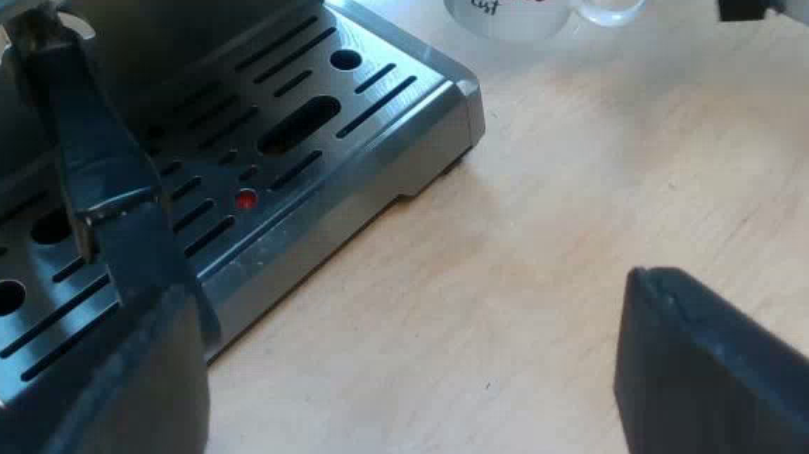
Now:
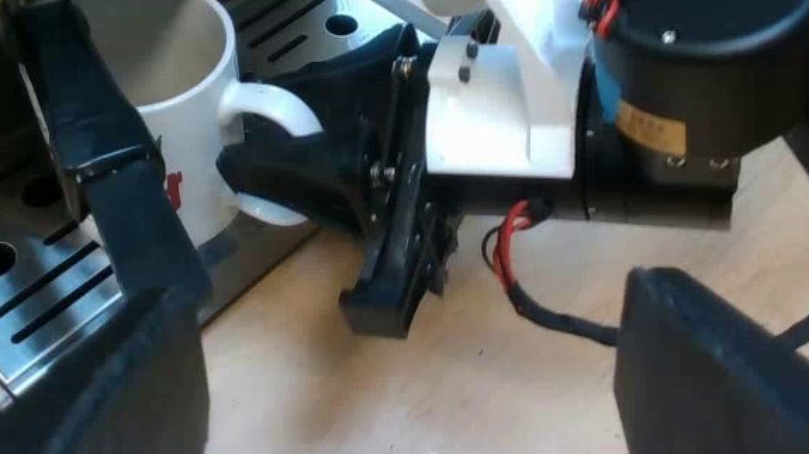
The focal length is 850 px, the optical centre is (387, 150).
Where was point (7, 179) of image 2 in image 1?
[17, 217]
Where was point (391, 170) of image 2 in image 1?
moved
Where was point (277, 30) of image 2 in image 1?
[283, 65]
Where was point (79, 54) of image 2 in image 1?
[89, 97]
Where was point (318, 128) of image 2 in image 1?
moved
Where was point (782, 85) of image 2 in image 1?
moved
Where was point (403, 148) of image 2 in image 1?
moved
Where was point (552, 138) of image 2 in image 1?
moved
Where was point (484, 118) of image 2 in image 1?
moved
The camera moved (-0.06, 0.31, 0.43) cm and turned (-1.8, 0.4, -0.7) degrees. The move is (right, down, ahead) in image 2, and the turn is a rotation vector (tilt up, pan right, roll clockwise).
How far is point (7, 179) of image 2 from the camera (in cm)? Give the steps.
Same point in image 1: (17, 217)
Lens distortion: small
Without the rotation = (17, 217) rotated by (1.8, -0.4, 0.7) degrees = (10, 186)
Disparity in y = 186 − 179 = 7 px, too small to triangulate
Estimated depth ≈ 40.3 cm
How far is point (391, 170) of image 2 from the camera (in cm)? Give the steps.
Same point in image 1: it moved, so can't triangulate
Estimated depth ≈ 29.7 cm
